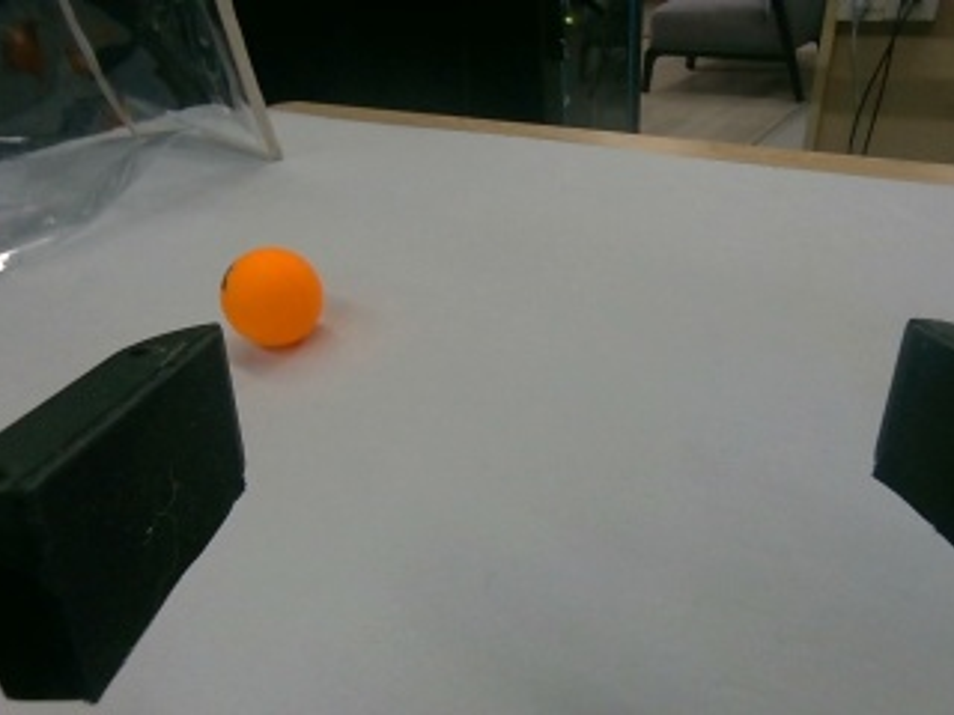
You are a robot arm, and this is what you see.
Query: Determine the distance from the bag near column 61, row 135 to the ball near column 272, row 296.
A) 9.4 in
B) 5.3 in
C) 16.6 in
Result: A
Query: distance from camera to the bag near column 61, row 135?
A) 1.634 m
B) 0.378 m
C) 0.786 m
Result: B
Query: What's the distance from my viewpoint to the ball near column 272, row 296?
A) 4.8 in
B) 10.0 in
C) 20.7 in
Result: B
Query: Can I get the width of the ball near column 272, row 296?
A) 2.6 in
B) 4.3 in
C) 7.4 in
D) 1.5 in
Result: D
